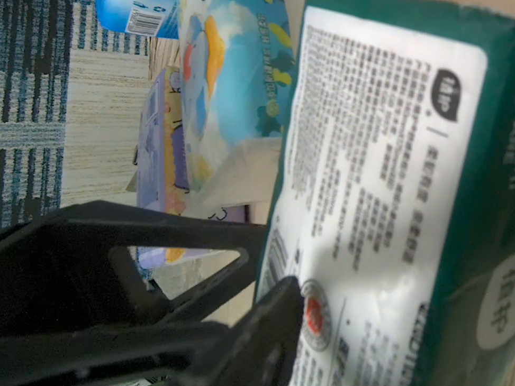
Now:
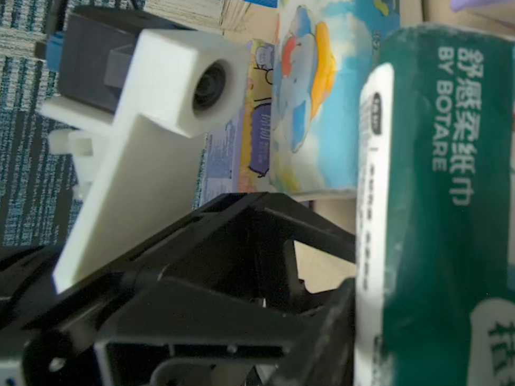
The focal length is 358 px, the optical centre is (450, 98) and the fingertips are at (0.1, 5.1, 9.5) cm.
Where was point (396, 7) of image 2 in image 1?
out of view
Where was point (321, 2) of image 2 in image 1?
[206, 2]
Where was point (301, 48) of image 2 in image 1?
[196, 47]
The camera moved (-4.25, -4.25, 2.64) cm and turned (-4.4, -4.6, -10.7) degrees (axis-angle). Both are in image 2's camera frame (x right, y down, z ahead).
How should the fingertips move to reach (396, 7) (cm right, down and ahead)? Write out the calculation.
Same point in image 1: out of view, so can't triangulate
Depth by eye ≈ 18.2 cm
Right of the camera ≈ -2.8 cm
Down from the camera ≈ -4.3 cm
From the fingertips = (right, down, depth) - fingertips = (-2.8, -4.3, 18.2) - (0.1, 5.1, 9.5) = (-2.9, -9.4, 8.7) cm
Would closing now pinch that exact spot? no
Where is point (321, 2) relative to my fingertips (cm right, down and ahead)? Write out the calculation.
Same point in image 1: (206, 2)
Lens distortion: small
Corrected for the turn = (206, 2) rotated by (4.4, 4.6, 10.7) degrees = (263, -63)
Disparity in y = -63 - 2 = -65 px
Pixels from centre = -63 - 98 = -161 px
Depth = (focal length * move down - pixels from centre * move ahead) / disparity = (358 * (-4.25) - (-161) * 2.64) / (-65) = (-1521.5 - (-425.04)) / (-65) = -1096.46 / (-65) = 16.9 cm
Right of the camera ≈ -6.1 cm
Down from the camera ≈ -4.2 cm
From the fingertips = (right, down, depth) - fingertips = (-6.1, -4.2, 16.9) - (0.1, 5.1, 9.5) = (-6.2, -9.3, 7.4) cm
Would closing now pinch that exact spot? no
